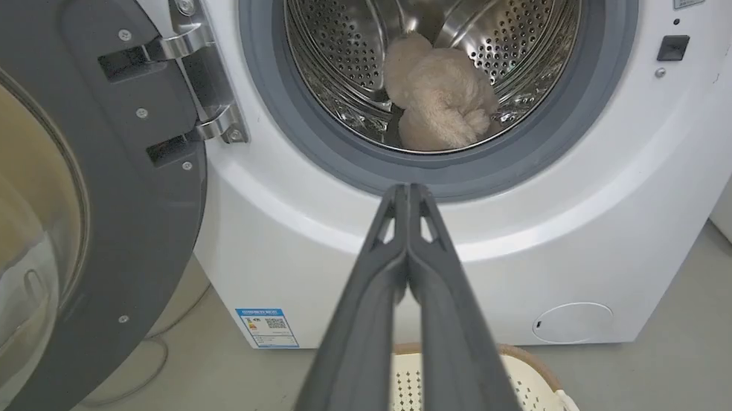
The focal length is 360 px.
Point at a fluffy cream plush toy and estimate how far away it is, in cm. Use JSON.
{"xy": [437, 87], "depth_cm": 46.0}
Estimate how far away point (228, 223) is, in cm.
41.4
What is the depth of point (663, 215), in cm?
39.5
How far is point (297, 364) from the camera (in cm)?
58.9
